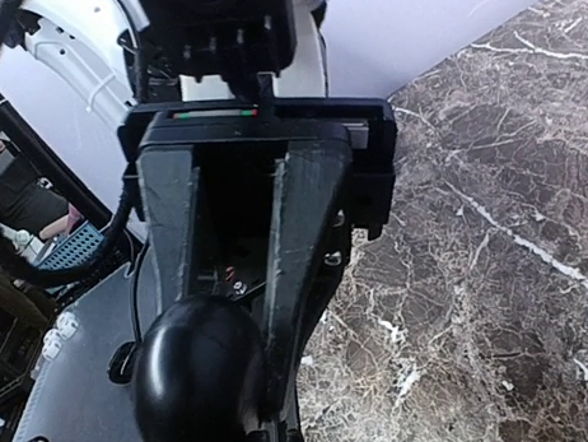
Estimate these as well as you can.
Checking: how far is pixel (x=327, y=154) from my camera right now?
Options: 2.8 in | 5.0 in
5.0 in
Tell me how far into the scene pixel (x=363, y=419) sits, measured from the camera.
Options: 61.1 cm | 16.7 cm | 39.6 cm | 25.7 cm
25.7 cm
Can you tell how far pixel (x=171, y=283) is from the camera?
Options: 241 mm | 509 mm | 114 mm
114 mm
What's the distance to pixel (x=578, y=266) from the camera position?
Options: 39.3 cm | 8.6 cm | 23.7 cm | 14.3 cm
23.7 cm
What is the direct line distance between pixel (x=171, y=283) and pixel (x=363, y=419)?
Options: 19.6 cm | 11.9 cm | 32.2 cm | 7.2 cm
19.6 cm
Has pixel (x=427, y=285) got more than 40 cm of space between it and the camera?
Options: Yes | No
No
